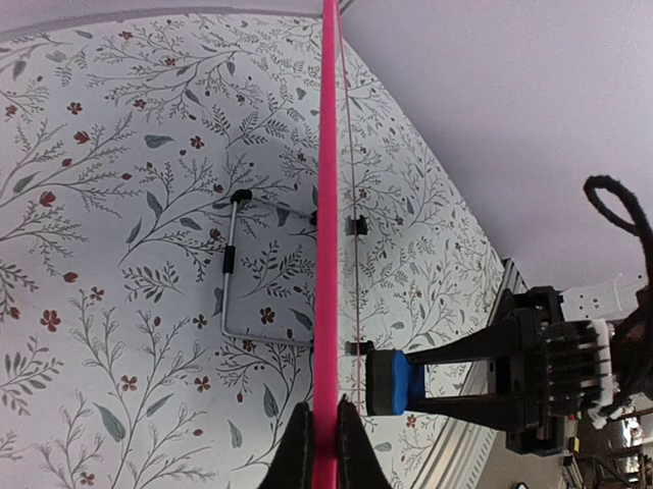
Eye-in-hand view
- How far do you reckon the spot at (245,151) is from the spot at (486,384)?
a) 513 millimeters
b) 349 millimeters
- a
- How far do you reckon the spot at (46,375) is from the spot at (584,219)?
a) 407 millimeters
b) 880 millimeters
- b
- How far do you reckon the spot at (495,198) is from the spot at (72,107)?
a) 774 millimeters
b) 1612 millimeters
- a
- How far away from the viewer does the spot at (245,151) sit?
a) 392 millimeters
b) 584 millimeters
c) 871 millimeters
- a
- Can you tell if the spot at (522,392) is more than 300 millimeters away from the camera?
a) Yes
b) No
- b
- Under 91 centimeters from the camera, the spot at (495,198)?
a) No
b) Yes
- b
